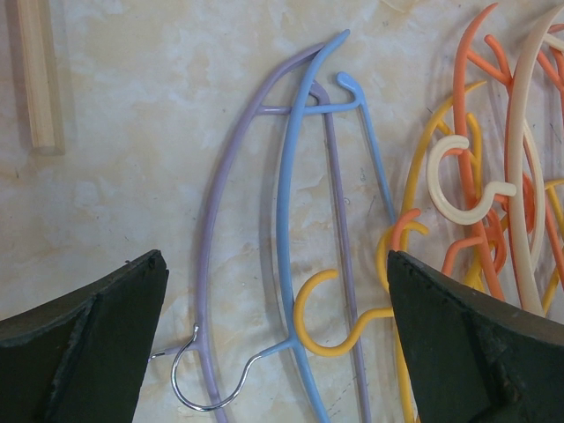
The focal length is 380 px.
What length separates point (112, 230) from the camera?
24.3 cm

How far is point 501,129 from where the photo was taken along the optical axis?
1.174ft

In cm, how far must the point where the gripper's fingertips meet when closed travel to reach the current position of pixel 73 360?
8.2

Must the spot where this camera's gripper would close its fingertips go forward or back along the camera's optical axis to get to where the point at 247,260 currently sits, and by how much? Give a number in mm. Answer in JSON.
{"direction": "forward", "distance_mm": 120}

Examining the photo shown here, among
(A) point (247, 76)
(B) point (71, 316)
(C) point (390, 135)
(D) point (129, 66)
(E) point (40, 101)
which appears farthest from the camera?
(C) point (390, 135)

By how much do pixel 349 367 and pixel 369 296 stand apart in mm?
56

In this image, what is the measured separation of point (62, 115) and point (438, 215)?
0.29 m

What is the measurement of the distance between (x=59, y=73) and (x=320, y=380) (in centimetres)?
27.6

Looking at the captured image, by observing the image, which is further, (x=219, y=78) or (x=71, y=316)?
(x=219, y=78)

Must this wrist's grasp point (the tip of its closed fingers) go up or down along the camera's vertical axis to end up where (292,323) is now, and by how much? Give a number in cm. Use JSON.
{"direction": "down", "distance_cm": 5.6}

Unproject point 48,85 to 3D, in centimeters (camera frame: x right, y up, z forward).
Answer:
(-13.7, 7.4, 22.0)

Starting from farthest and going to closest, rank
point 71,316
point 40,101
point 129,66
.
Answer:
1. point 129,66
2. point 40,101
3. point 71,316

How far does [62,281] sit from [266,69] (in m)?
0.20

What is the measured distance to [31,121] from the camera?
214 millimetres

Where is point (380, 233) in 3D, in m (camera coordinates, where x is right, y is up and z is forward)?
(0.079, -0.017, 0.306)

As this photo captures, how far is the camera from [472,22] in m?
0.33

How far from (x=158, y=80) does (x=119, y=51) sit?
0.101 feet

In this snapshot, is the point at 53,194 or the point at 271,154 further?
the point at 271,154

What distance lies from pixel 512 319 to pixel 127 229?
22.2 cm

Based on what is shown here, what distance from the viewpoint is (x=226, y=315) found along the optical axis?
262mm

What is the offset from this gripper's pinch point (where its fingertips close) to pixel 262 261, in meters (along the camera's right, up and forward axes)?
(-0.012, -0.016, 0.124)

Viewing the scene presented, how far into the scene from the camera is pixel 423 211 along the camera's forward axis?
321mm

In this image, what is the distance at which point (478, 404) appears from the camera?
83 millimetres

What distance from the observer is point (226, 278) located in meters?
0.26

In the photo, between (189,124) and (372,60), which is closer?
(189,124)

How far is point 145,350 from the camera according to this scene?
0.413 ft

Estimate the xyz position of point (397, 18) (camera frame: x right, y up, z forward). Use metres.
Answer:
(0.099, 0.166, 0.328)
